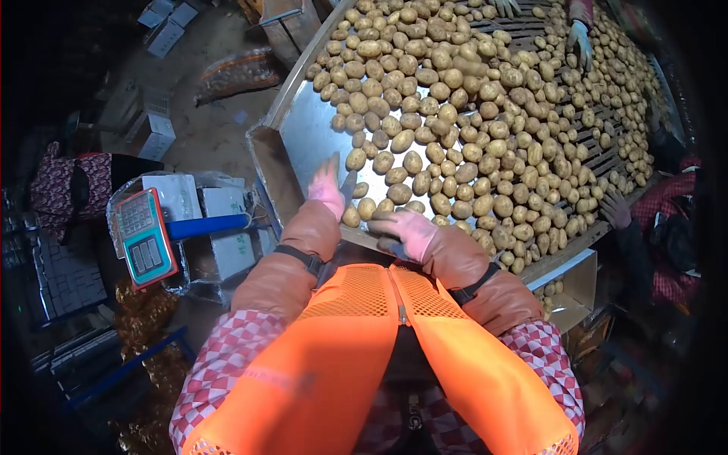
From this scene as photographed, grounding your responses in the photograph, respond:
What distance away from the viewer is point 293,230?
417 millimetres

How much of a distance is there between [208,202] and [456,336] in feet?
3.135

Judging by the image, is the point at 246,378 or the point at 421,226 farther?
the point at 421,226

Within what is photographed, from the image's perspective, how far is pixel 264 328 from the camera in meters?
0.257

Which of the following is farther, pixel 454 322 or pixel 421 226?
pixel 421 226

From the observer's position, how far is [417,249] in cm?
41.4

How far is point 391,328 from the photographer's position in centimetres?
22.3

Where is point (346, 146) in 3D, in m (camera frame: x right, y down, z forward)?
(-0.025, -0.181, 0.560)

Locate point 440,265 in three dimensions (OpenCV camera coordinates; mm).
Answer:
(147, 79, 381)

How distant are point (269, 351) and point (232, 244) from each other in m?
0.892

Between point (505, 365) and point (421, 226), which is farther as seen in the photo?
point (421, 226)

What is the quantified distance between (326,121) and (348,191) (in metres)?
0.205

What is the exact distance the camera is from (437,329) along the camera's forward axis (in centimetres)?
21.9

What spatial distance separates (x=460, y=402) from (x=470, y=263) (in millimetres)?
261

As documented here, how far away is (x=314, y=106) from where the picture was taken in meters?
0.552

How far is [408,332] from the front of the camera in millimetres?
214

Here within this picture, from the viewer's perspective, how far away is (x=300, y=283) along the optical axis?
0.369 metres

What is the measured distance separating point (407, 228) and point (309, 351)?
0.294 meters

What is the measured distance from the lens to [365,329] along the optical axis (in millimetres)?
224

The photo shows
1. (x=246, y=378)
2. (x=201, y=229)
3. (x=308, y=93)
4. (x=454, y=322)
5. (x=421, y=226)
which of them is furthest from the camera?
(x=201, y=229)

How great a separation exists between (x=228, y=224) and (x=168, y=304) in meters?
1.240

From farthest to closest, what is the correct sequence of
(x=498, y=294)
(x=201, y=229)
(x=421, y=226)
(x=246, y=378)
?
(x=201, y=229)
(x=421, y=226)
(x=498, y=294)
(x=246, y=378)

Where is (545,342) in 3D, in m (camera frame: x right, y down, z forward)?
(0.252, 0.163, 0.200)
